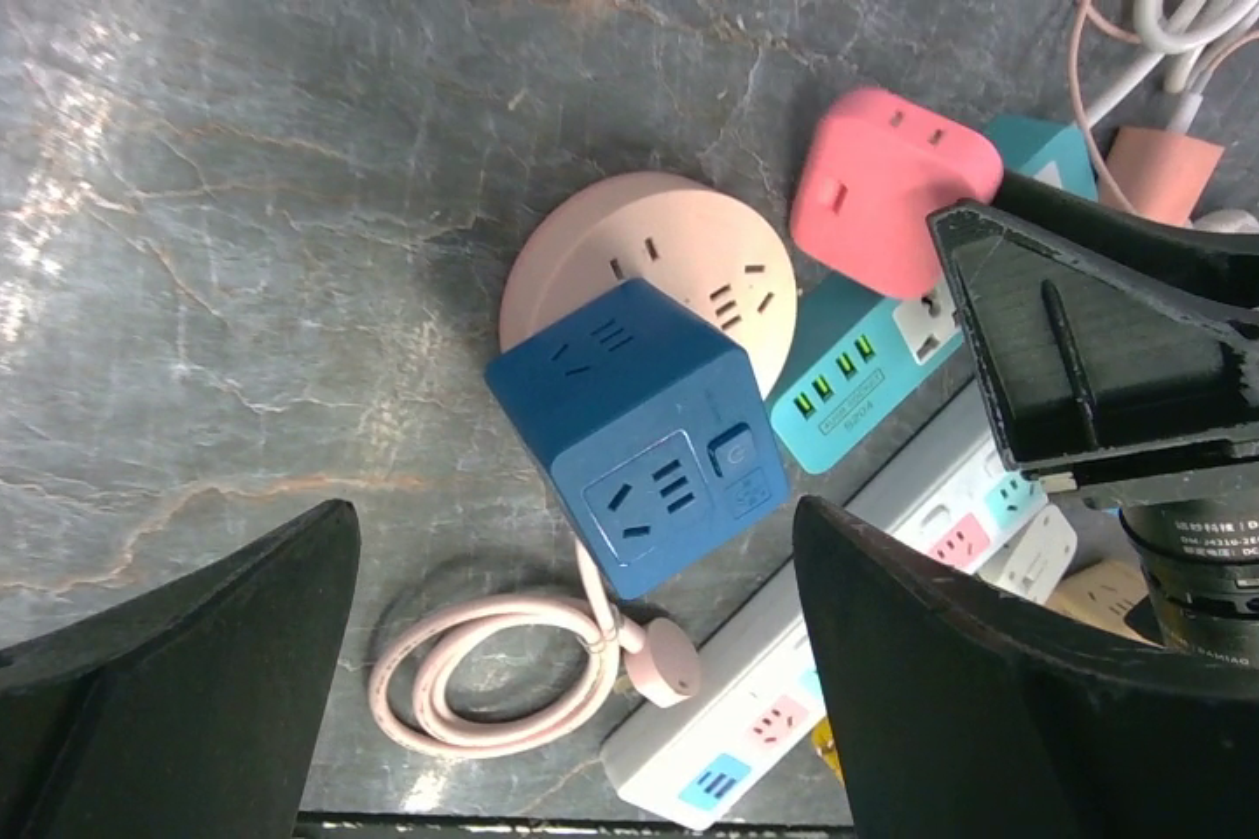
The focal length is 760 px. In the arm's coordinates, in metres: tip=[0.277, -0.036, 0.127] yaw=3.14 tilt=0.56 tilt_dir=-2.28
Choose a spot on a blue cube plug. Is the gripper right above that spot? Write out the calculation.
Blue cube plug: at (623, 392)
Going straight down, the gripper lands at: (436, 327)
Error right in the image ~ 0.029 m
Error up in the image ~ 0.005 m (measured in the arm's xy plane; from this camera angle, the point appears below the landing spot)
Image right, in the arm's axes = (cos(yaw), sin(yaw)) = (cos(3.14), sin(3.14)) = (-1.000, 0.002)
Image up, in the arm's axes = (-sin(yaw), cos(yaw)) = (-0.002, -1.000)
Move = error right * image right + error up * image up = 0.029 * (-1.000, 0.002) + 0.005 * (-0.002, -1.000) = (-0.029, -0.005) m
Target = tip + move = (0.277, -0.036) + (-0.029, -0.005) = (0.248, -0.041) m
Distance to move = sqrt((-0.029)**2 + (-0.005)**2) = 0.029 m
Lined up (within 0.02 m)? 0.029 >= 0.02, so no
